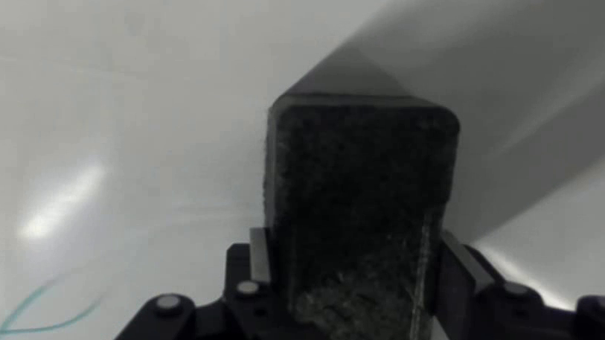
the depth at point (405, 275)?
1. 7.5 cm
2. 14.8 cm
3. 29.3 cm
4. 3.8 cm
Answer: 2.
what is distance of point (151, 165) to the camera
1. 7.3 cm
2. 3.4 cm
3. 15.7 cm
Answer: 3.
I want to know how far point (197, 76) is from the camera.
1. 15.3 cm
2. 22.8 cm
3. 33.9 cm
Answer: 1.
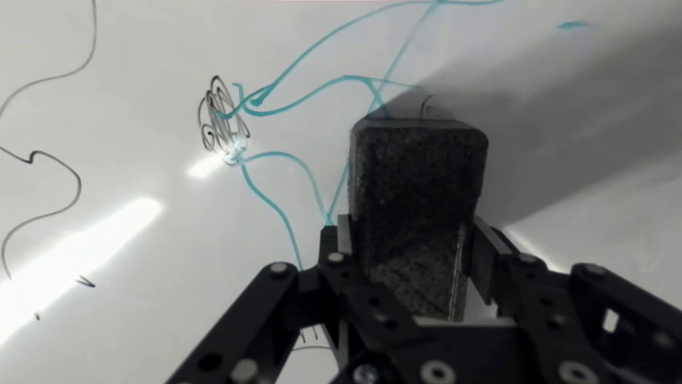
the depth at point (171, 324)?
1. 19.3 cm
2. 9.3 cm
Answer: 1.
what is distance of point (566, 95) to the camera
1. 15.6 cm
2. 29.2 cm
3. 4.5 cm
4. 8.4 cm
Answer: 1.
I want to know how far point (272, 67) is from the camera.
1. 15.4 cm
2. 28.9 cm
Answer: 1.
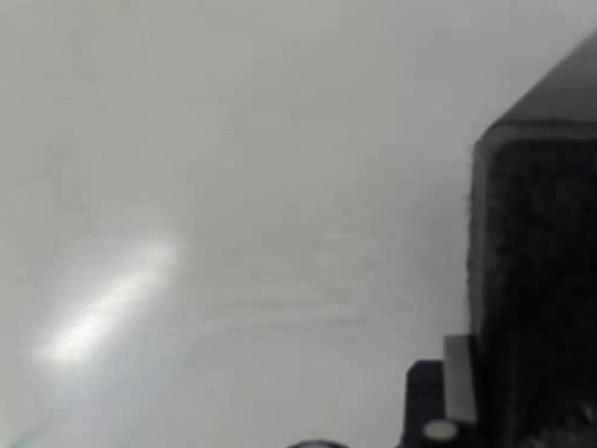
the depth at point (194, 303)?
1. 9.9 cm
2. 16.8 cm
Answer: 2.
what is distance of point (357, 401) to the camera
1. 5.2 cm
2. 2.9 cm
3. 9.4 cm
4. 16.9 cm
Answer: 4.
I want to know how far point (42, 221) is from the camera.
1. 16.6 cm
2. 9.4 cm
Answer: 1.
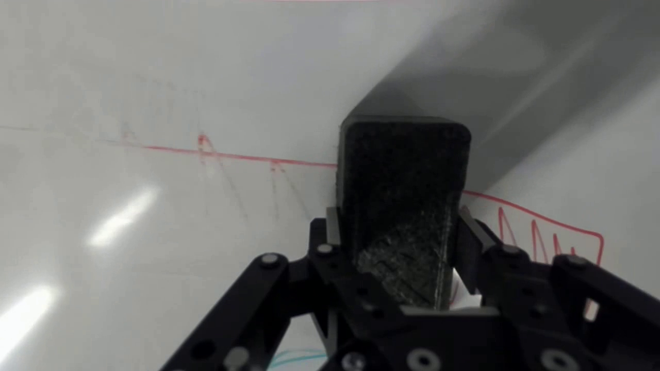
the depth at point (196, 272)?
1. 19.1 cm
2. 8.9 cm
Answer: 1.
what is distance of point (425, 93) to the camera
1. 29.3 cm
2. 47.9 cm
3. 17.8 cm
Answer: 3.
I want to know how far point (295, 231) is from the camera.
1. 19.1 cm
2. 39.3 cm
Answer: 1.
